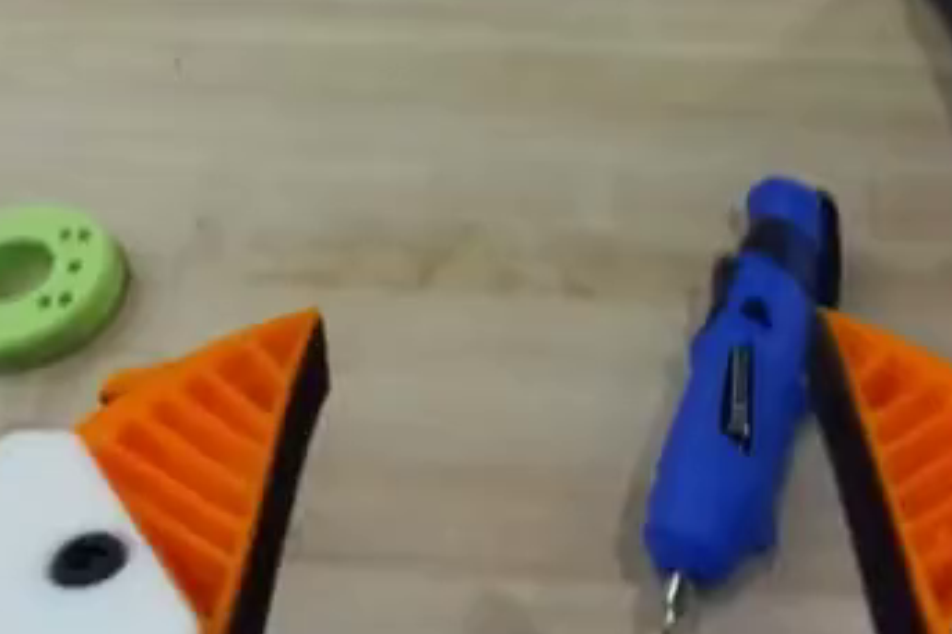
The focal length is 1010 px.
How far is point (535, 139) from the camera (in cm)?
54.5
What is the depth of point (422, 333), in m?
0.465
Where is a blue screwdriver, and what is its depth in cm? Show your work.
Location: (745, 402)
Edges: (683, 397), (795, 426)
Size in pixels = √((795 - 683)² + (426 - 397)²) = 116 px
Physical size ≈ 4.5 cm
Distance from the camera = focal length × physical size / size in pixels = 1010 × 4.5 / 116 = 39.2 cm
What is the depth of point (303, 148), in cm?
54.1
